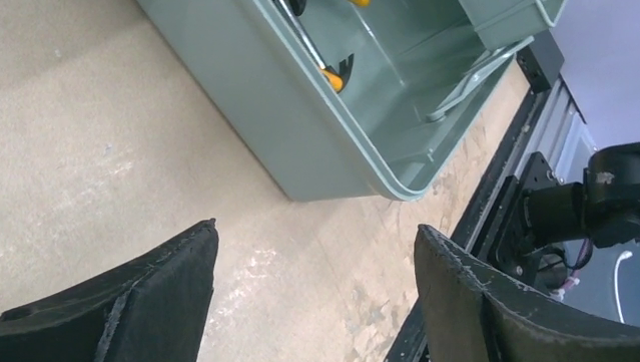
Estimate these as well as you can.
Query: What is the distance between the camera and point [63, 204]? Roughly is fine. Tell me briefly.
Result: It's about 225 mm away.
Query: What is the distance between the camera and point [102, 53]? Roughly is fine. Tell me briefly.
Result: It's about 252 mm away.
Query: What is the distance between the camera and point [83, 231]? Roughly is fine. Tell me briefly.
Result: It's about 228 mm away.
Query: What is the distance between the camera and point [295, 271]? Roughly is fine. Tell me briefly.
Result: It's about 301 mm away.
